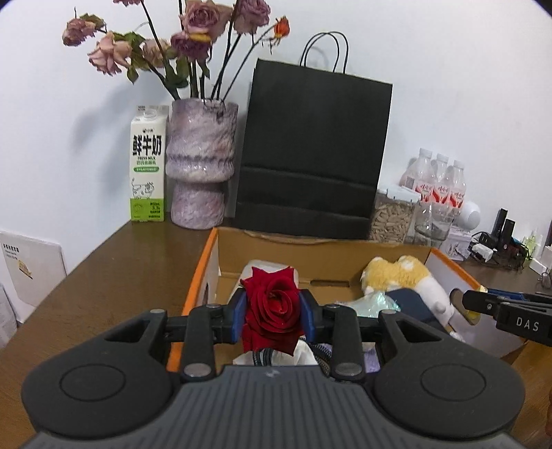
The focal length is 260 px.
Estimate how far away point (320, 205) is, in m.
0.472
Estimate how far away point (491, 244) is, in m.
0.587
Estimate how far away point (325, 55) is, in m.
0.465
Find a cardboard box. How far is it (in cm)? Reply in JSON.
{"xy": [330, 267], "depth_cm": 34.9}
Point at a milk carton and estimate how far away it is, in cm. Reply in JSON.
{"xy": [148, 126], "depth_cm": 42.1}
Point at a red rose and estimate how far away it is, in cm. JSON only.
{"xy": [273, 323], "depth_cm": 13.6}
